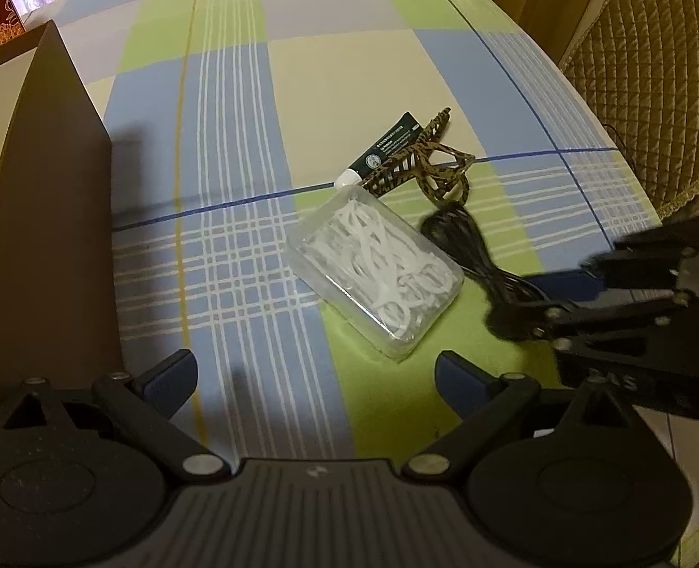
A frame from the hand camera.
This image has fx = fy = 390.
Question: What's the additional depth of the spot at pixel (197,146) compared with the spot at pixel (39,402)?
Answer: 177 millimeters

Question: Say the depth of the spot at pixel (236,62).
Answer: 283 millimeters

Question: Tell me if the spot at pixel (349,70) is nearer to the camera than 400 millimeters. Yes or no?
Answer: Yes

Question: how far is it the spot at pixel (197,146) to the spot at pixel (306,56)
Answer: 133 millimeters

